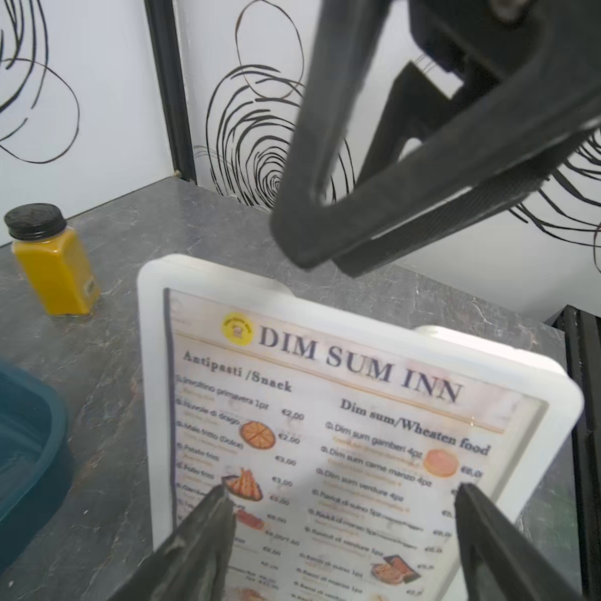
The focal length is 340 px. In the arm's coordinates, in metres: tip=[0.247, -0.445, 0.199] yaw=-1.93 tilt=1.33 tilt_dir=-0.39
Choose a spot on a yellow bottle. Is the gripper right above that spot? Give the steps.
Yellow bottle: pixel (47, 247)
Spot straight below the gripper: (312, 588)
Error right in the image: about -0.266 m
Error up in the image: about 0.232 m
Image right, in the arm's axes = (cos(yaw), sin(yaw)) = (cos(-1.93), sin(-1.93)) = (-0.352, -0.936)
Image up, in the arm's axes = (-sin(yaw), cos(yaw)) = (0.936, -0.352)
Move = error right * image right + error up * image up = -0.266 * (-0.352, -0.936) + 0.232 * (0.936, -0.352) = (0.311, 0.167) m
Target = tip + move = (0.247, -0.445) + (0.311, 0.167) = (0.558, -0.278) m
Length of the move = sqrt(0.311^2 + 0.167^2) = 0.353 m
Lined up (within 0.02 m)? 0.353 >= 0.02, so no
